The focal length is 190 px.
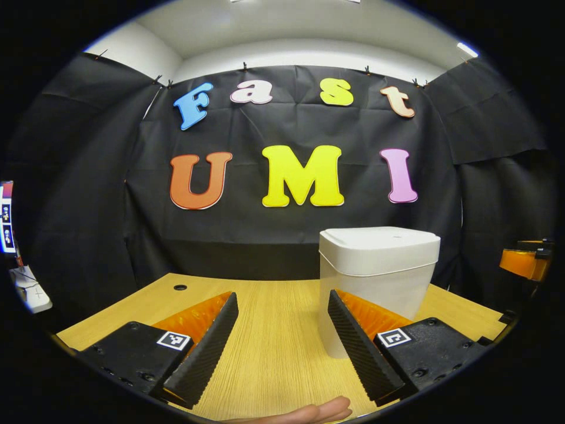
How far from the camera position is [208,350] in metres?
0.068

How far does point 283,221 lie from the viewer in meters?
0.697

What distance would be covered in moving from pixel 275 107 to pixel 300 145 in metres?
0.260

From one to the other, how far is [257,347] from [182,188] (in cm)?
68.1

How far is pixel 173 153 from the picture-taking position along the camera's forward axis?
0.693m

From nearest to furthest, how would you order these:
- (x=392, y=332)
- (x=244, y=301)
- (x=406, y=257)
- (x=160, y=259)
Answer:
(x=392, y=332) < (x=406, y=257) < (x=244, y=301) < (x=160, y=259)

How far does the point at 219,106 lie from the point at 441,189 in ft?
3.761

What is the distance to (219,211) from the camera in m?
0.692

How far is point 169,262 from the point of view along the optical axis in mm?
665

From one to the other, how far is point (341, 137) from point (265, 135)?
33.5 centimetres

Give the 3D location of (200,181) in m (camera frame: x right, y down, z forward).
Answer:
(-0.327, -0.142, 0.698)

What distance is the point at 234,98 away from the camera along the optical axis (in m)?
0.734

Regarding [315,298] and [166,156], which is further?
[166,156]

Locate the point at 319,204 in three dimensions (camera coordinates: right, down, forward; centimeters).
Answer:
(14.4, -3.5, 71.6)

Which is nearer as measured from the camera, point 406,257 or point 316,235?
point 406,257

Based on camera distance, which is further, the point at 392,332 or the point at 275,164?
the point at 275,164

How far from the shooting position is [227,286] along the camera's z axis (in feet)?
1.909

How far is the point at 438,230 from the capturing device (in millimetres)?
661

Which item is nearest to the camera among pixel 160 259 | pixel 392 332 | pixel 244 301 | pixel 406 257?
pixel 392 332

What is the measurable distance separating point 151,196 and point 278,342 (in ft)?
2.494

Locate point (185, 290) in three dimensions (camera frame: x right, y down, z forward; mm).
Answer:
(-322, 291, 511)

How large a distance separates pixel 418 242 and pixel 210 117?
91.1cm

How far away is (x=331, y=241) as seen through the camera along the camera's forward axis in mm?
268
